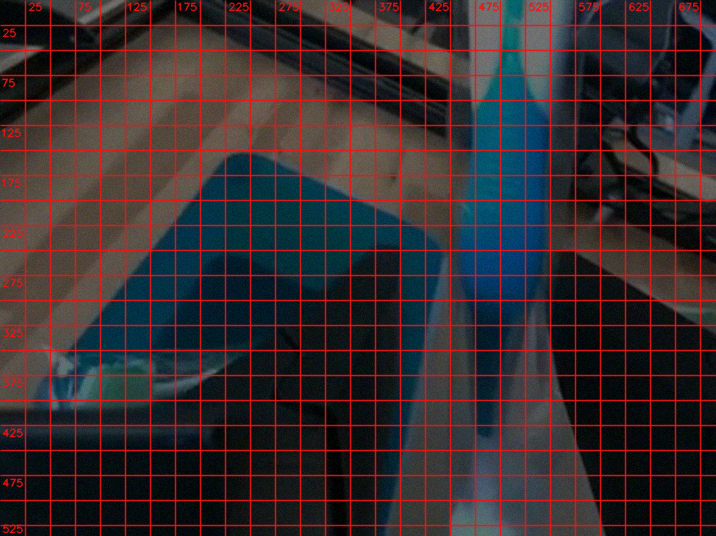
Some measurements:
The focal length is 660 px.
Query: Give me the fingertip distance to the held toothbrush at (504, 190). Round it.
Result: Distance is 3 centimeters.
